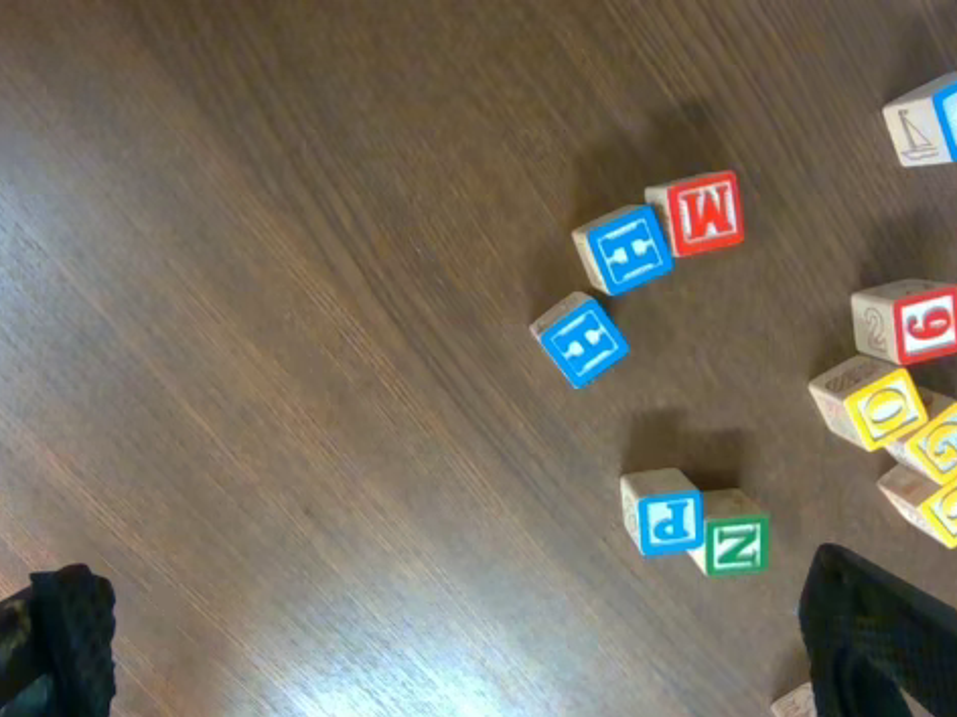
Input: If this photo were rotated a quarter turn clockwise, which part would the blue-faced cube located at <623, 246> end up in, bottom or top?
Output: bottom
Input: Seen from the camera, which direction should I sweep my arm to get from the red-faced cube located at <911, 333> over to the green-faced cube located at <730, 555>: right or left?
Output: left
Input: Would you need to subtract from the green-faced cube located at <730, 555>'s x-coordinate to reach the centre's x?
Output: yes
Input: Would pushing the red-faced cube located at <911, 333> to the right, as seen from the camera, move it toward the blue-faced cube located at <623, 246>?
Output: no
